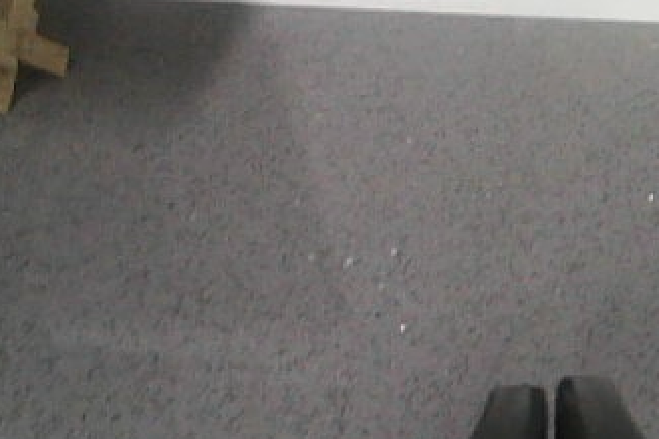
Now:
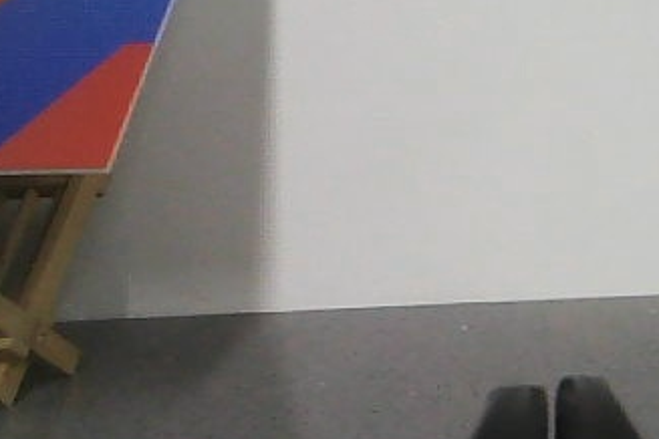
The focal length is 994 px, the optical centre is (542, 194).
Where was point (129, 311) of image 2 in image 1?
out of view
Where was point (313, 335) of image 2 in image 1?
[306, 45]
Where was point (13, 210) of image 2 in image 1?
out of view
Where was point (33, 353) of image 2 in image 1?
[21, 63]
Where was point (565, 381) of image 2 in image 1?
on the gripper
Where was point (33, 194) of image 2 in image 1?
out of view
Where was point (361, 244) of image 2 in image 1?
out of view
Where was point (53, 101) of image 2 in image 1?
out of view
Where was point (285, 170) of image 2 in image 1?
out of view
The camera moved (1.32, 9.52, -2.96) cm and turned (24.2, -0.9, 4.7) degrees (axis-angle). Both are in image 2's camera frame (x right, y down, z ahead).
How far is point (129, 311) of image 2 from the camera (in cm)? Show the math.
Match in image 1: out of view, so can't triangulate
Estimated depth: about 71.9 cm
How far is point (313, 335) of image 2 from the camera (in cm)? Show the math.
Match in image 1: (306, 45)
Lens distortion: small
With the camera's turn undone = (306, 45) rotated by (-24.2, 0.9, -4.7) degrees = (322, 493)
Shift in y = 493 - 335 = 158 px
Pixels from centre = 493 - 194 = 299 px
Depth = (focal length * move down - pixels from centre * move ahead) / shift = (994 * 9.52 - 299 * (-2.96)) / 158 = (9462.88 - (-885.04)) / 158 = 10347.92 / 158 = 65.5 cm
